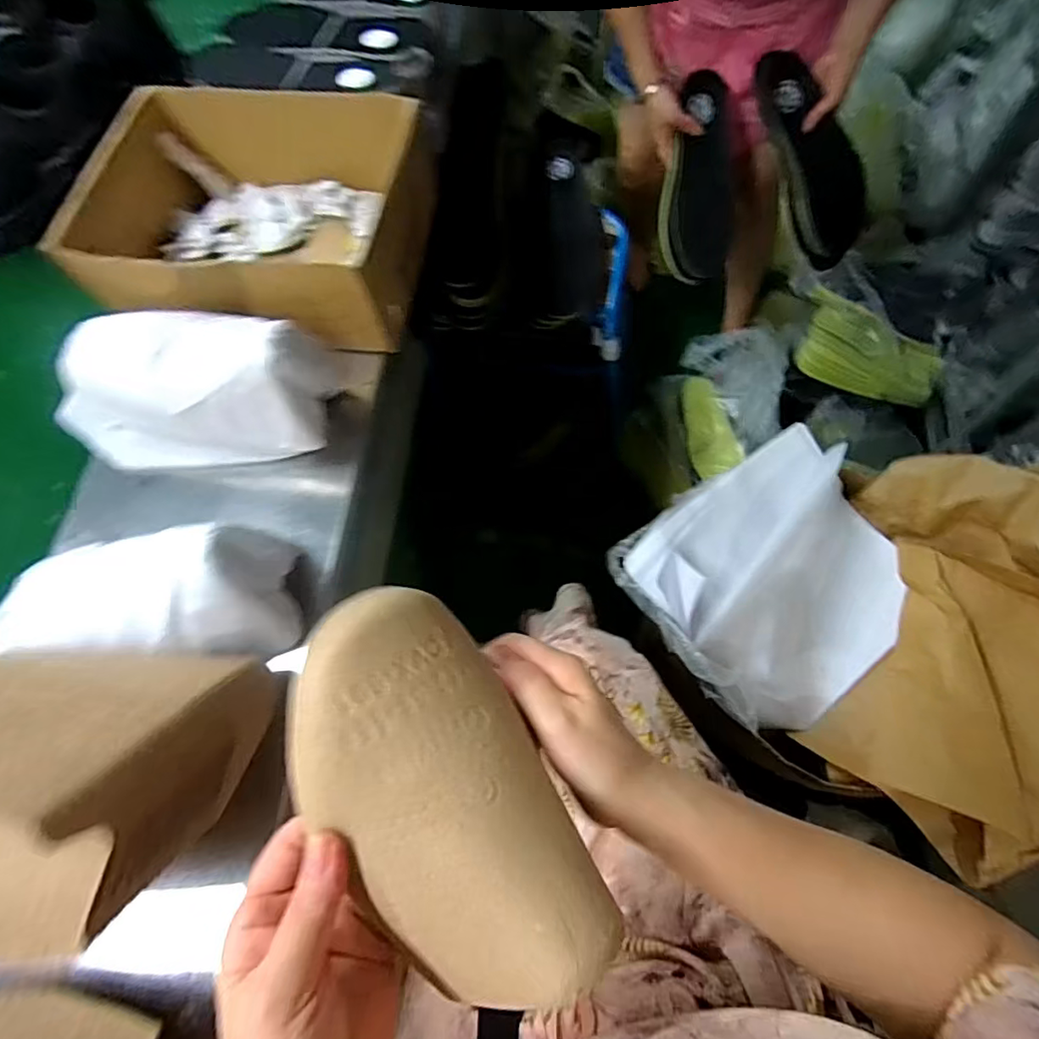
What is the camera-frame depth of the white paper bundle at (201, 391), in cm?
45.0
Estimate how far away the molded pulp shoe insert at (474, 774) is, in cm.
24.5
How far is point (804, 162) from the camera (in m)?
0.858
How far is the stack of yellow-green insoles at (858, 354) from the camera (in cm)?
113.7
